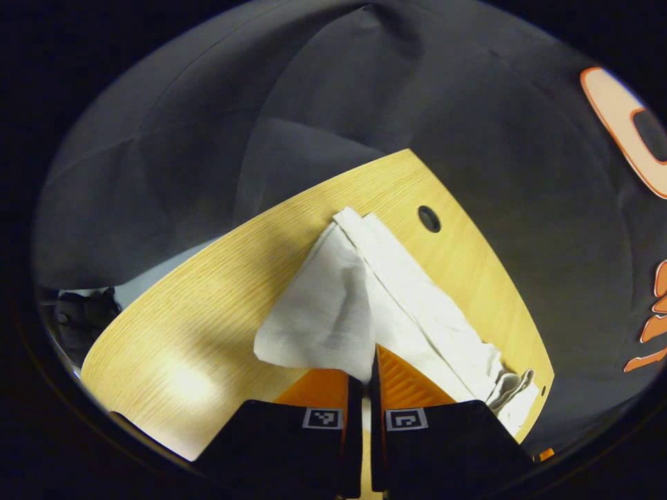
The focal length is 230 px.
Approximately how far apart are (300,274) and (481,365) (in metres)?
0.33

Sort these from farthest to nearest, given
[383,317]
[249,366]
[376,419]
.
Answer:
[383,317]
[249,366]
[376,419]

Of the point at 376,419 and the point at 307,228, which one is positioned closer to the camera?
the point at 376,419

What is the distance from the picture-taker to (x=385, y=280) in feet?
0.81

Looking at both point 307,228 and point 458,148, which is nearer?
point 307,228

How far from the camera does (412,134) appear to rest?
0.39 m

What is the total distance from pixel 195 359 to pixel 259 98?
44.0 centimetres

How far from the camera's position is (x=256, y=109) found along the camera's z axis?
1.050ft

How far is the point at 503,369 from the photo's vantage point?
27.7 centimetres

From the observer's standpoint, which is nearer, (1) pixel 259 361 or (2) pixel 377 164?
(1) pixel 259 361

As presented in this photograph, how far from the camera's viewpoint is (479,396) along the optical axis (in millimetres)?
228

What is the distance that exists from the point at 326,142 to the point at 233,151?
0.20 metres

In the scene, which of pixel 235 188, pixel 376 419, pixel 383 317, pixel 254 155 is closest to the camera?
pixel 376 419

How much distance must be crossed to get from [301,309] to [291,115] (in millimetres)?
388

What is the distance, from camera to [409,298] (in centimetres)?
24.9

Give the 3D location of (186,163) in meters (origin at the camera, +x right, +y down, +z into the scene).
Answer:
(-0.307, -0.196, 0.347)

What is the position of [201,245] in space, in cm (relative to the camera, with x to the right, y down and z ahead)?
(-50.2, -2.1, 73.3)

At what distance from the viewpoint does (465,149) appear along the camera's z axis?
337 millimetres

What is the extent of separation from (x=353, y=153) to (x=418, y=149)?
0.468ft

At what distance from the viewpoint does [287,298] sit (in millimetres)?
194

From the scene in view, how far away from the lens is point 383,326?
0.22 metres

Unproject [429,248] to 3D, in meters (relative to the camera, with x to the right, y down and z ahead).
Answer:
(0.151, -0.002, 0.327)

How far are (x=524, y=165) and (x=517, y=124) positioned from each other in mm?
92
